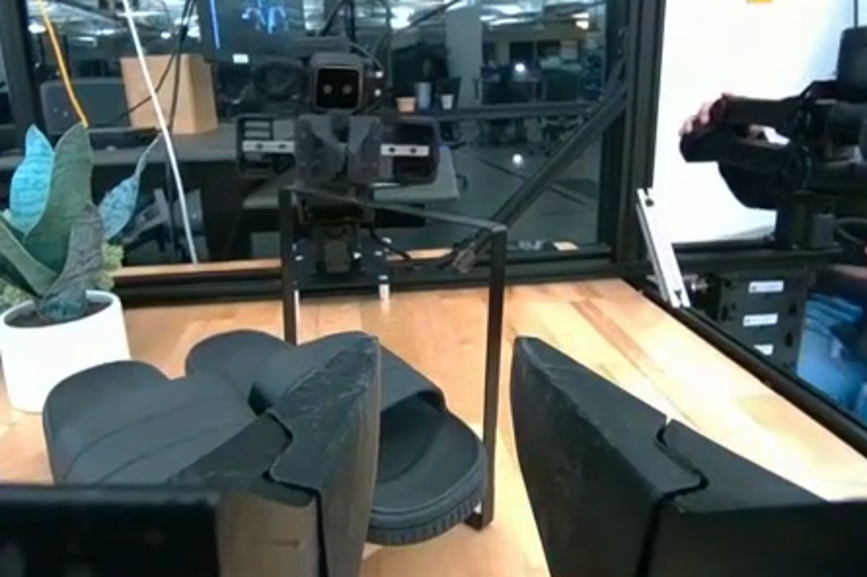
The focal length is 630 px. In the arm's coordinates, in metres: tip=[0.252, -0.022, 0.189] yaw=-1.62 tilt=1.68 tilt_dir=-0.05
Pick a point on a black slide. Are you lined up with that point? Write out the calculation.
Black slide: at (431, 453)
Where the gripper would land if lowered straight down: below the picture
Offset right in the picture ≈ 0.006 m
Offset up in the picture ≈ 0.189 m
Picture right, in the arm's axes = (cos(yaw), sin(yaw)) = (cos(-1.62), sin(-1.62)) = (-0.049, -0.999)
Picture up, in the arm's axes = (-sin(yaw), cos(yaw)) = (0.999, -0.049)
Move = offset right * picture right + offset up * picture up = 0.006 * (-0.049, -0.999) + 0.189 * (0.999, -0.049) = (0.189, -0.015) m
Target = tip + move = (0.252, -0.022) + (0.189, -0.015) = (0.441, -0.037) m
Distance to move = sqrt(0.189^2 + (-0.015)^2) = 0.190 m
Lined up (within 0.02 m)? 0.190 >= 0.02, so no
